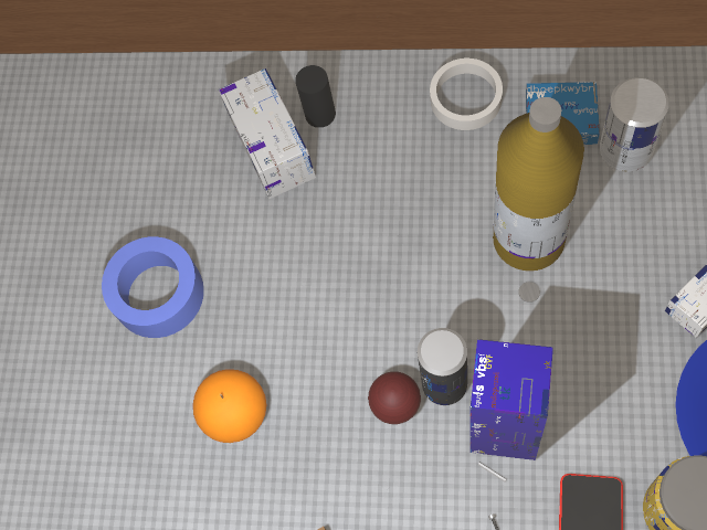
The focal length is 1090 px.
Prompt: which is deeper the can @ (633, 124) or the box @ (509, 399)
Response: can

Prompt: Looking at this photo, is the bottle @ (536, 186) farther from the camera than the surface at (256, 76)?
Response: no

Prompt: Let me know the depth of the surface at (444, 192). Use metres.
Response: 1.36

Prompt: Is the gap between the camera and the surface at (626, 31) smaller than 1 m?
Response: no

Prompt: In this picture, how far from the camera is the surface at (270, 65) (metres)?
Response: 1.46

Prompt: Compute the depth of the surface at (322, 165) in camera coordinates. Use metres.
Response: 1.39

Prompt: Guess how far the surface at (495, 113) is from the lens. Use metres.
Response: 1.39

